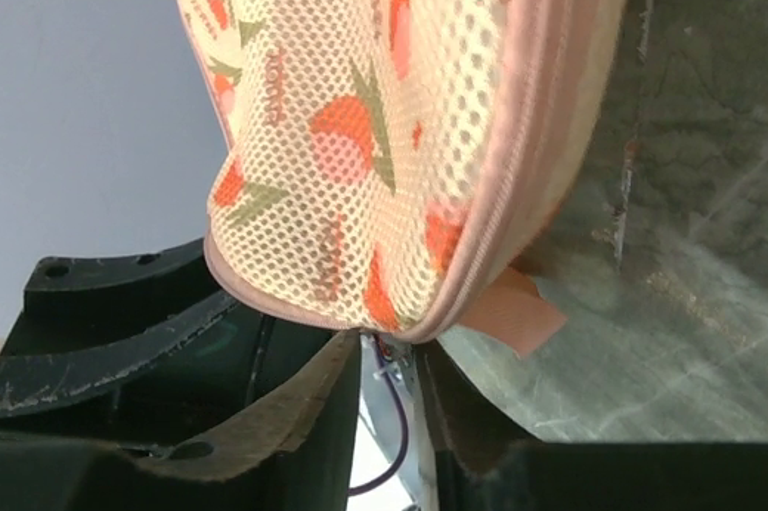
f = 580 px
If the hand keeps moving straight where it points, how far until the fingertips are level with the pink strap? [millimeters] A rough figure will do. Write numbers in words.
twenty-seven millimetres
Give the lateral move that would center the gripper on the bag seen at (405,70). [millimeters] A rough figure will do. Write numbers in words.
right by five millimetres
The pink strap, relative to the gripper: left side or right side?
right
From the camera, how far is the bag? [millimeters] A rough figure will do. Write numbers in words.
one hundred eight millimetres
